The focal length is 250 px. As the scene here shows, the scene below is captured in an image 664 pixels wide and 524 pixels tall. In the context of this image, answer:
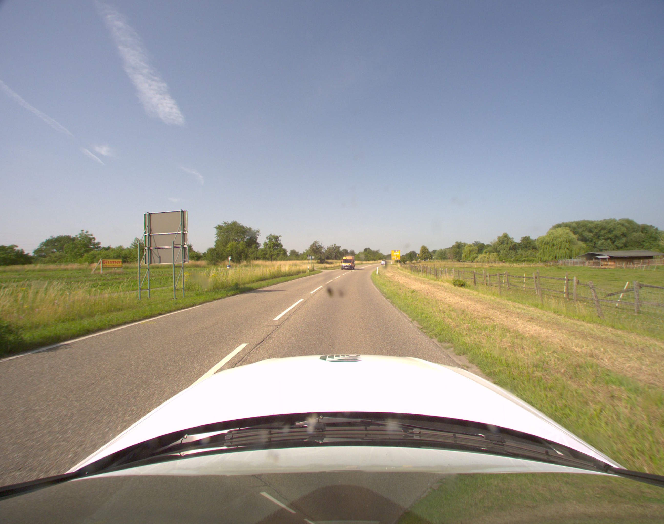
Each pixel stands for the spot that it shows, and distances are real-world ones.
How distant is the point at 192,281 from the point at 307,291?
22.5 ft

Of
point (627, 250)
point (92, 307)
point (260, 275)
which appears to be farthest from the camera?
point (627, 250)

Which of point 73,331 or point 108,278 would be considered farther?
point 108,278

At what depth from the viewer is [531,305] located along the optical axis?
35.8 feet

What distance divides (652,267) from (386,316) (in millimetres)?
79045

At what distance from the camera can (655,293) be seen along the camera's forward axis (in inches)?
742

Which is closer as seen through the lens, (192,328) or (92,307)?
(192,328)

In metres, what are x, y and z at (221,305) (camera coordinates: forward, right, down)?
(9.12, -4.22, 1.63)

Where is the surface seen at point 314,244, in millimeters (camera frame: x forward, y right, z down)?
(78362, -7026, -5032)

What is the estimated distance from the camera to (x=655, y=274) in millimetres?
39405

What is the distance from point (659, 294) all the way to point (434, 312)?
2463 centimetres

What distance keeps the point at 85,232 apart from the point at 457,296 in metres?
97.1

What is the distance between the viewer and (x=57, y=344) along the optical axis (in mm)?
4739

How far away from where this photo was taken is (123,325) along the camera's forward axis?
623 centimetres

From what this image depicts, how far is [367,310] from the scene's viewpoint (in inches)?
313

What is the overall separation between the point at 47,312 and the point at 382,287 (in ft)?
41.9

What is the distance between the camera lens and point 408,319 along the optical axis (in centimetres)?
669

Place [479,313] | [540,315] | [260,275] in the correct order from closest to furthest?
[479,313]
[540,315]
[260,275]

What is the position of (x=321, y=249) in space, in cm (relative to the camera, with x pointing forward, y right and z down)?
(7730, -478, -341)

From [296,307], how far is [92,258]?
7262 cm

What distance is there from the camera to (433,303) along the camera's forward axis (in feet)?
28.8

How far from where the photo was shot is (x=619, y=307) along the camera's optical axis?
11265 mm

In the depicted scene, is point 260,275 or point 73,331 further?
point 260,275
